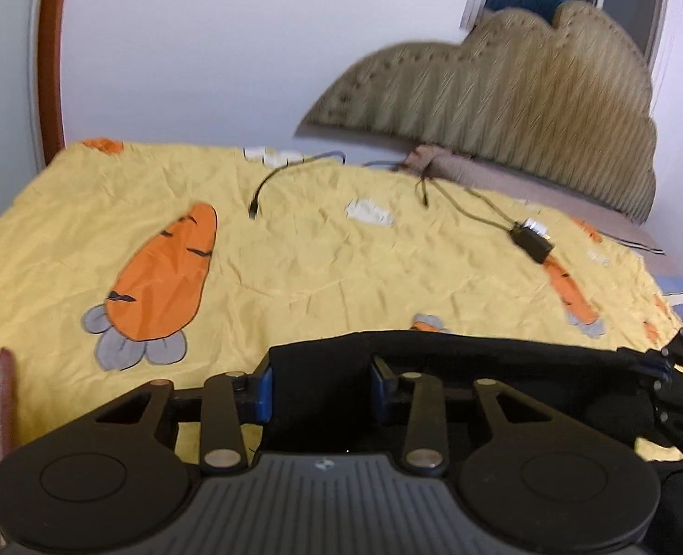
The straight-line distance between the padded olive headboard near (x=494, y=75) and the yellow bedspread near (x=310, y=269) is 93.1 cm.
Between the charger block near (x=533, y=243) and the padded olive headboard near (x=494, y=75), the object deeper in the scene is the padded olive headboard.
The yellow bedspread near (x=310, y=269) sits 36.3 cm from the camera.
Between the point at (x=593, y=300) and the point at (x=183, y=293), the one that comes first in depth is the point at (x=183, y=293).
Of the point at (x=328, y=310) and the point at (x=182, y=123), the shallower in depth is the point at (x=328, y=310).
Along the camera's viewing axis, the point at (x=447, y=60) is 80.6 cm out.
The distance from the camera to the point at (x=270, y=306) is 31.1 cm.
